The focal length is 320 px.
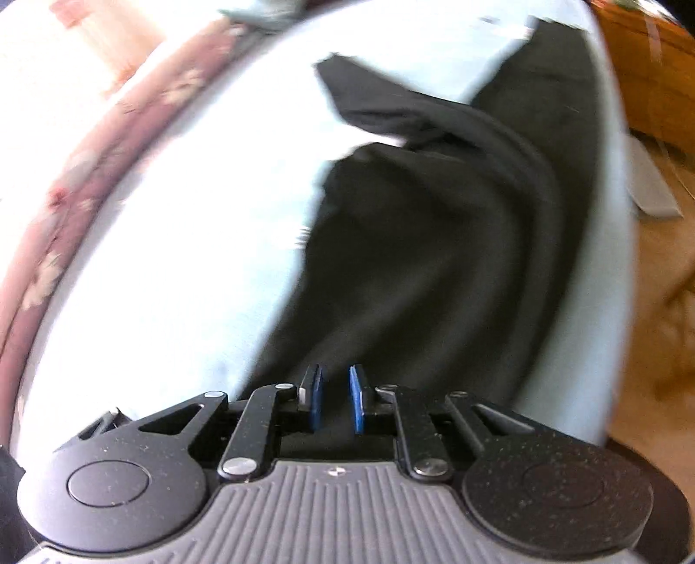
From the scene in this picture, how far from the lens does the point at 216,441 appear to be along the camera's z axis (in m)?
0.07

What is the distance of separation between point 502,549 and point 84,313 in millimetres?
680

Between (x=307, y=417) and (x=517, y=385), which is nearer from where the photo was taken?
(x=307, y=417)

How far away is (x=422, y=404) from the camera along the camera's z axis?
85 mm

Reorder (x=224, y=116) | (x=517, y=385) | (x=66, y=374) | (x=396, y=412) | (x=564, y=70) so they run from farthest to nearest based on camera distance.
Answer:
(x=224, y=116) → (x=66, y=374) → (x=564, y=70) → (x=517, y=385) → (x=396, y=412)

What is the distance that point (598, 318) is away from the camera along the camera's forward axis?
172mm

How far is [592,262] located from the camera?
0.19 metres

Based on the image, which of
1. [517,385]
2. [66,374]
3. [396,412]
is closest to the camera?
[396,412]

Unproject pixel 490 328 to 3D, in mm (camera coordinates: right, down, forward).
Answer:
(102, 21, 197)

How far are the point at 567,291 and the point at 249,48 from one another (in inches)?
42.02

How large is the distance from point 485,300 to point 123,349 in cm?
43.7

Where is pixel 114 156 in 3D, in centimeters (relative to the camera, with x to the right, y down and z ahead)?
(-57.2, -36.5, 63.2)

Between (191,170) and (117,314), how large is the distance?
0.28 m

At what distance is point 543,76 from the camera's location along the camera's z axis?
278mm

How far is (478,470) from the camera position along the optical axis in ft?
0.17

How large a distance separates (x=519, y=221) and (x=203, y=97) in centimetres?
87.4

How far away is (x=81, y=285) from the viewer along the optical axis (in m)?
0.55

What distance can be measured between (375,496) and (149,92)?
0.96 m

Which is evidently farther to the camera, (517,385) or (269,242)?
(269,242)

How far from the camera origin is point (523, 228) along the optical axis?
20.6 cm

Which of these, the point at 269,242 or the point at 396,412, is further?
the point at 269,242

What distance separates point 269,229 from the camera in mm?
342

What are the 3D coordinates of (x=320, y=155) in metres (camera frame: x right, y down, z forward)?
(-0.019, -0.172, 0.365)
